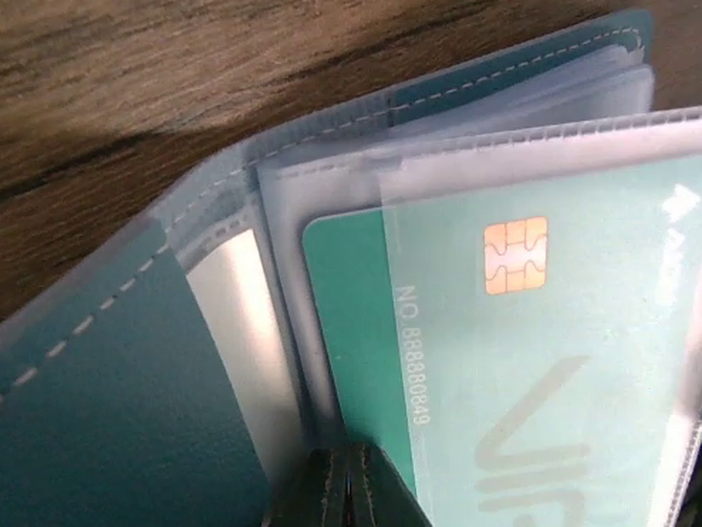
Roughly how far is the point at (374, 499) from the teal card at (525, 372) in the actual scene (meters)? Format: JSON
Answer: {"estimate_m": 0.031}
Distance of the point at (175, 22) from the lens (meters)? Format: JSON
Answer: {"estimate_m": 0.062}
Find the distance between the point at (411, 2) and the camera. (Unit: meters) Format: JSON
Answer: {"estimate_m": 0.078}
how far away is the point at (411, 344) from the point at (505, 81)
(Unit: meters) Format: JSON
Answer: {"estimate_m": 0.045}
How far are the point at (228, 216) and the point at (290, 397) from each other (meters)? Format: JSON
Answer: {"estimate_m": 0.030}
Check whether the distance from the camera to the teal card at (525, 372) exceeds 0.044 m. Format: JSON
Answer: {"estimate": true}
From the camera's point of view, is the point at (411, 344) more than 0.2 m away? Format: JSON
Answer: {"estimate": false}
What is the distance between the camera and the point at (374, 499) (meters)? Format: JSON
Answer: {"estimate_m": 0.072}
